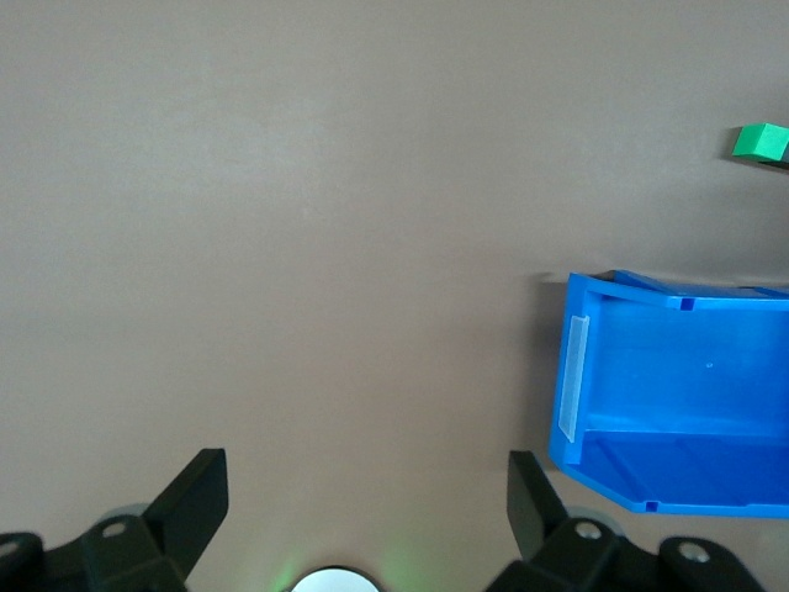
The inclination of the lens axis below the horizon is 78°.
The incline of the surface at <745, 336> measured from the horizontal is 1°.
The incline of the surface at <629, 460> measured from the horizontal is 87°.
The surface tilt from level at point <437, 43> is 0°.
